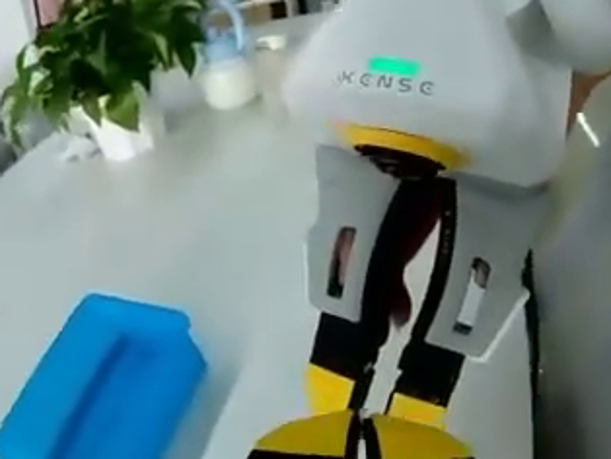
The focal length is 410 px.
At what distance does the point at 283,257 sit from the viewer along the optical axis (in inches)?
15.13

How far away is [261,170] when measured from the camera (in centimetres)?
52.5

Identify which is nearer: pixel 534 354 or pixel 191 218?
pixel 534 354

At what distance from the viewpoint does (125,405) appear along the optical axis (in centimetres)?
28.6

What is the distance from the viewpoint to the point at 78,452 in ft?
0.835

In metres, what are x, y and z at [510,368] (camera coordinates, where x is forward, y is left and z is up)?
(0.240, -0.135, -0.096)

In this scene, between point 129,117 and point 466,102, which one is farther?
point 129,117

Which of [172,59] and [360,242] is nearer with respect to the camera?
[360,242]

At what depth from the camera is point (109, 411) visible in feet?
0.929

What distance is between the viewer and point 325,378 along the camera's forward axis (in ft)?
0.499

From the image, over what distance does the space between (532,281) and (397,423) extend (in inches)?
9.75

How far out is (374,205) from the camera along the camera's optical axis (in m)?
0.141

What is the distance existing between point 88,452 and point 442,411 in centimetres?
27.5

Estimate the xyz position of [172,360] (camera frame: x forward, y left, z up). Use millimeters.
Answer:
(265, 94, -90)

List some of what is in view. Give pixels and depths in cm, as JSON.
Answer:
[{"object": "container", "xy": [98, 409], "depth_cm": 28.5}]

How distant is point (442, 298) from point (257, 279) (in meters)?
0.256

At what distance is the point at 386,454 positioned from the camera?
8.5 cm

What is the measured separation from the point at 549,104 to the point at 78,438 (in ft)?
1.199
